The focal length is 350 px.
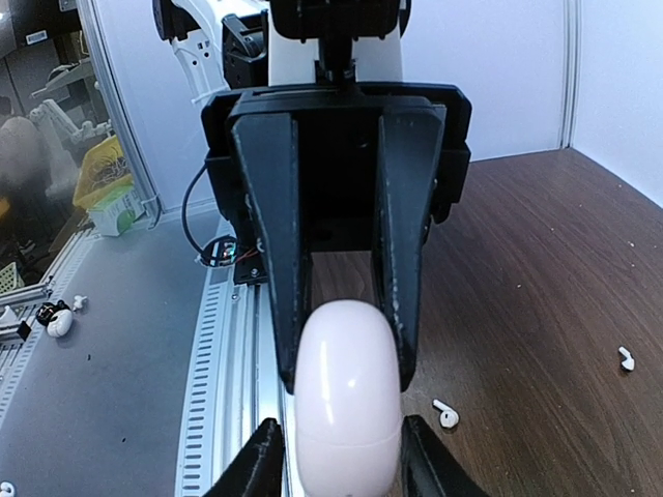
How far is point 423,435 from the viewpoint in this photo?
0.077 m

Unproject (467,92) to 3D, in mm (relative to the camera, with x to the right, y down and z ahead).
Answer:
(283, -331, 673)

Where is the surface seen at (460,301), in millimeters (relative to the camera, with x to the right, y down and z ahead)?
(149, 67, 403)

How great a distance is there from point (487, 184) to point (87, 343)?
0.738m

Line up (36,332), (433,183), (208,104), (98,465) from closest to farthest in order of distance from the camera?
(433,183), (208,104), (98,465), (36,332)

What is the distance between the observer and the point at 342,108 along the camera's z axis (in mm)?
104

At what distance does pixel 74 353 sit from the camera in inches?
16.13

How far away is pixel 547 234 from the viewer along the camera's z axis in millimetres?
474

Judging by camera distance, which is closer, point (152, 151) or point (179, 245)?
point (179, 245)

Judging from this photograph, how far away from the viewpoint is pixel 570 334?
330 millimetres

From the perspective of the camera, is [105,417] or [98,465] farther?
[105,417]

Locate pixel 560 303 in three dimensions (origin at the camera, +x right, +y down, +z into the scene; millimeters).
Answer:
(275, 71, 367)

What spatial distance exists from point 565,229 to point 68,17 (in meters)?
1.080

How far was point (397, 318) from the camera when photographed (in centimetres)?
7.8

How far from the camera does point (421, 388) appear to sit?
32.1cm

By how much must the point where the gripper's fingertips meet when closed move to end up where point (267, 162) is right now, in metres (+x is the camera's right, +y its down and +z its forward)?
(-0.021, -0.078, 0.002)

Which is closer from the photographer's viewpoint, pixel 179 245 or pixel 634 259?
pixel 634 259

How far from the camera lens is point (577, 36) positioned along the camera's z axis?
23.22 inches

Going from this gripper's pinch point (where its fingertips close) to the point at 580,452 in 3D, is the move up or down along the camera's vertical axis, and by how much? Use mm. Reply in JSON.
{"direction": "down", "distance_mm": 132}

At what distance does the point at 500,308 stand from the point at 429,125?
347 millimetres

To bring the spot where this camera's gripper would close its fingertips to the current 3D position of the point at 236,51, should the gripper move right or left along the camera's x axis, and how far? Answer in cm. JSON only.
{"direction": "left", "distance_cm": 7.1}

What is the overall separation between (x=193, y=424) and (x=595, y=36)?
3.316 feet

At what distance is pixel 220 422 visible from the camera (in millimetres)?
315

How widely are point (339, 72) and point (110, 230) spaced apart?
0.760 meters

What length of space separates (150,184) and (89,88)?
61.5 centimetres

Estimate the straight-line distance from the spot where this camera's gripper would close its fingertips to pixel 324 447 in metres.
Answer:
0.045

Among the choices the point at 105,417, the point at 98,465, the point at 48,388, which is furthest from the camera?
the point at 48,388
